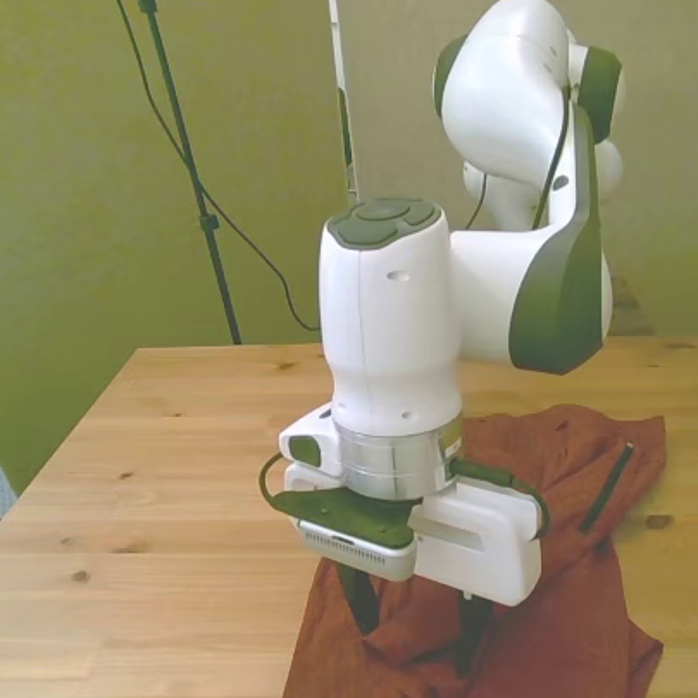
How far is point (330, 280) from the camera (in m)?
0.396
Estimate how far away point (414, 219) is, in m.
0.390
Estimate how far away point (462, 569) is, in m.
0.461
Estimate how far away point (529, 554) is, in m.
0.449
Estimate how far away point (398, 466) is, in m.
0.428
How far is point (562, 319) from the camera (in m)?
0.438
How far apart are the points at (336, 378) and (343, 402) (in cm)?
1.6
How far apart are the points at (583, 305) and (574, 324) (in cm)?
1.3
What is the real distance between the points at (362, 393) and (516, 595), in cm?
16.7
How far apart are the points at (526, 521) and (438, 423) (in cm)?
8.5
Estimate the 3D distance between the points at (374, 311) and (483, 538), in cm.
16.4
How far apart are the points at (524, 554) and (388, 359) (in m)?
0.157
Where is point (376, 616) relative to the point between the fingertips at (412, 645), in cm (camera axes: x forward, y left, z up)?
2.2, 3.1, 1.6
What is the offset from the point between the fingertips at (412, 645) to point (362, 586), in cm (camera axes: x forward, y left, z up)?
-0.7, 4.0, 4.9
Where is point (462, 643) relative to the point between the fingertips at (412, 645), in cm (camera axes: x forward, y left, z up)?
-4.9, -3.9, 2.0
